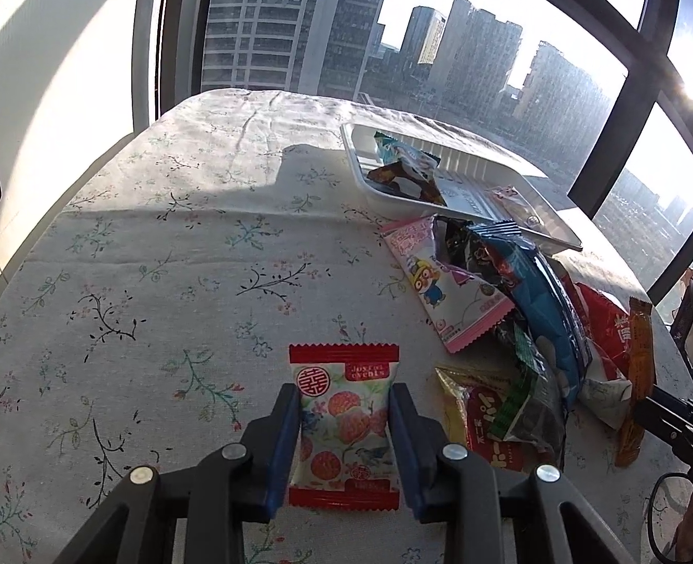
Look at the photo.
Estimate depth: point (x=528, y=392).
about 122 millimeters
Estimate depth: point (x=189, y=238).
about 205 millimeters
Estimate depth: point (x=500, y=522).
about 48 millimeters
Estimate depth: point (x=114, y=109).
about 369 millimeters
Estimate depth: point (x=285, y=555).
about 89 millimeters
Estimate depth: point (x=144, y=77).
about 420 millimeters
